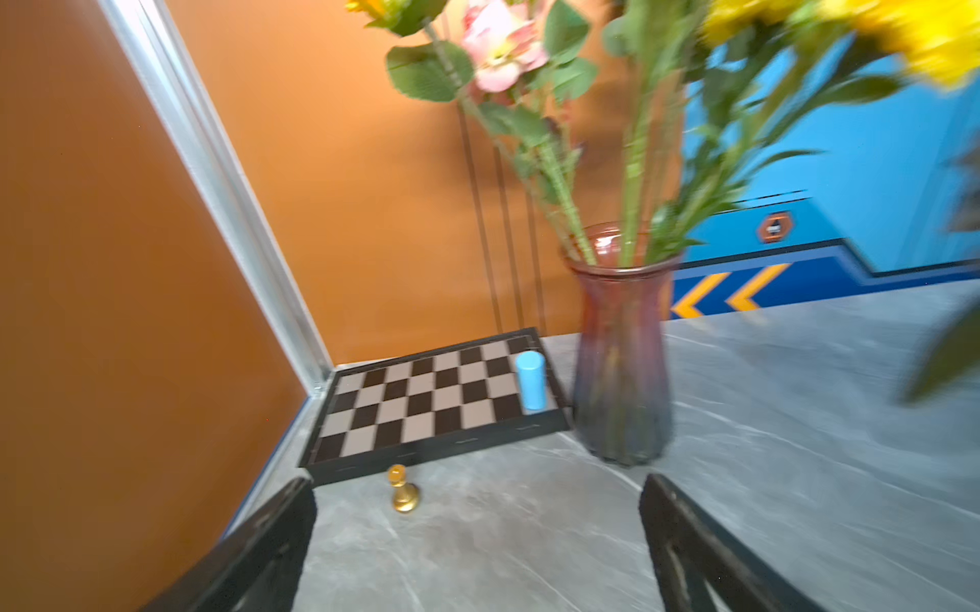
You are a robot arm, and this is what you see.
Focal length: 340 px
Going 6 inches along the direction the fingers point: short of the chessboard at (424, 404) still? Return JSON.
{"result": true}
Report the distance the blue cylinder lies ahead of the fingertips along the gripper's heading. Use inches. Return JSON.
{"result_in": 9.2}
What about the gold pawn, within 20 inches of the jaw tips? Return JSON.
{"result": true}
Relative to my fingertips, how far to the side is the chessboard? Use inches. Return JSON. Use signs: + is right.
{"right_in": -2.7}
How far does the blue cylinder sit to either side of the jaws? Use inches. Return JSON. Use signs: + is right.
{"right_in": 2.1}
